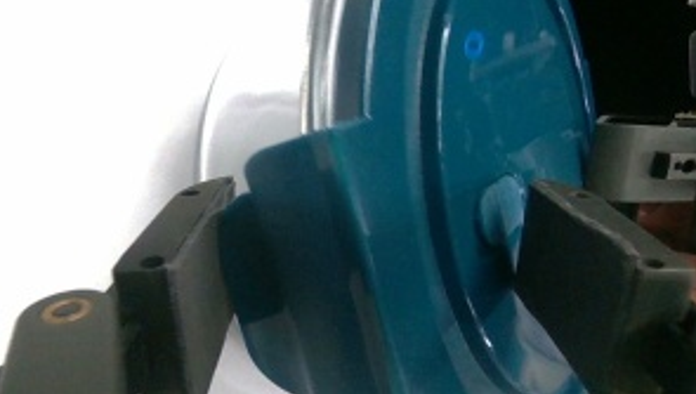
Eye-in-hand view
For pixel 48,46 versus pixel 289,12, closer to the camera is pixel 48,46.
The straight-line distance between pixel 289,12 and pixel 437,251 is fifteen centimetres.
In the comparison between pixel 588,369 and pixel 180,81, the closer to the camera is pixel 588,369.
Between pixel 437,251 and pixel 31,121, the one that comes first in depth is pixel 437,251.
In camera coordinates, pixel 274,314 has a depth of ten centimetres.
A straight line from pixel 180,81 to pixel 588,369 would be fourteen centimetres long.
